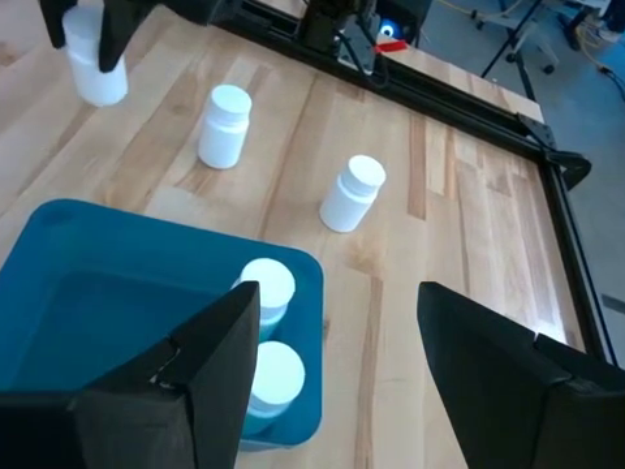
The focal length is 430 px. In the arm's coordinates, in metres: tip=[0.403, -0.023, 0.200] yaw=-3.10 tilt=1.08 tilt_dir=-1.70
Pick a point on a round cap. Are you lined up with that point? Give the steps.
Round cap: pixel (280, 370)
Going straight down, the gripper lands at: (228, 468)
Offset right in the picture ~ 0.015 m
Offset up in the picture ~ 0.037 m
Picture right, in the arm's axes = (cos(yaw), sin(yaw)) = (cos(-3.10), sin(-3.10)) = (-0.999, -0.042)
Picture up, in the arm's axes = (-sin(yaw), cos(yaw)) = (0.042, -0.999)
Move = offset right * picture right + offset up * picture up = 0.015 * (-0.999, -0.042) + 0.037 * (0.042, -0.999) = (-0.013, -0.038) m
New position = tip + move = (0.403, -0.023) + (-0.013, -0.038) = (0.390, -0.061) m
Length of the move = sqrt((-0.013)**2 + (-0.038)**2) = 0.040 m
Lined up (within 0.02 m)? 0.040 >= 0.02, so no
